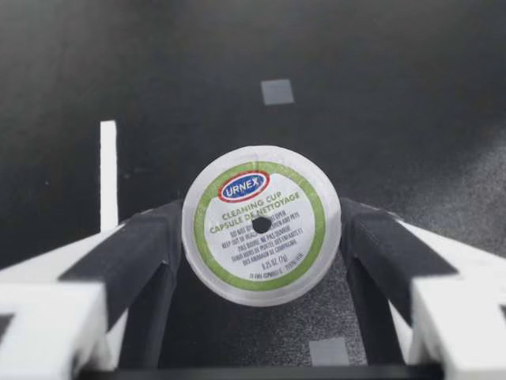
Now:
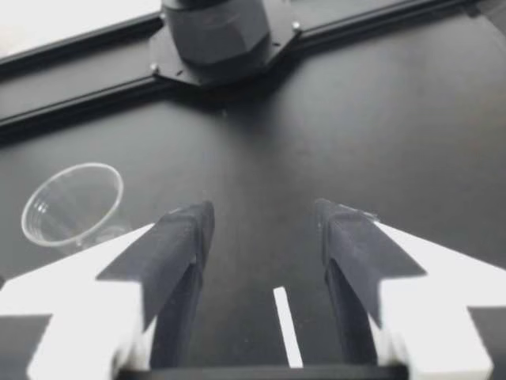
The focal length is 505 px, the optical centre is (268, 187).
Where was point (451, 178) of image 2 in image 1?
[371, 20]
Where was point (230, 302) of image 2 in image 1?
[33, 134]
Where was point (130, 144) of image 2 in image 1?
out of view
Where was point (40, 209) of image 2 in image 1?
out of view
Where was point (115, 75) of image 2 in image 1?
out of view
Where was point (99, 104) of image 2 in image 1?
out of view
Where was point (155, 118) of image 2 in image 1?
out of view
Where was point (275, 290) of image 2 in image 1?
[102, 126]
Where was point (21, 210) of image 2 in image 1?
out of view
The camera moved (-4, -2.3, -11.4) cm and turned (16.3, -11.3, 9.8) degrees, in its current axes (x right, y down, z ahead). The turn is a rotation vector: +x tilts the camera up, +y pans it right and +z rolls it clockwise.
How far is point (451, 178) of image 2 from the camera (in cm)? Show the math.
Same point in image 1: (371, 20)
Lens distortion: small
Without the rotation = (371, 20) rotated by (-16.3, 11.3, -9.8) degrees = (453, 141)
Parallax in y = 141 − 178 = -37 px
Pixels from centre = 141 − 187 = -46 px
Depth = (focal length × move down − pixels from centre × move ahead) / parallax = (505 × (-2.3) − (-46) × (-11.4)) / (-37) = (-1161.5 − 524.4) / (-37) = -1685.9 / (-37) = 45.6 cm
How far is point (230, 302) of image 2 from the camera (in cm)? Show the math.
Same point in image 1: (33, 134)
Lens distortion: small
Without the rotation = (33, 134) rotated by (-16.3, 11.3, -9.8) degrees = (149, 308)
Parallax in x = 149 − 230 = -81 px
Pixels from centre = 149 − 268 = -119 px
Depth = (focal length × move right − pixels from centre × move ahead) / parallax = (505 × (-4) − (-119) × (-11.4)) / (-81) = (-2020 − 1356.6) / (-81) = -3376.6 / (-81) = 41.7 cm
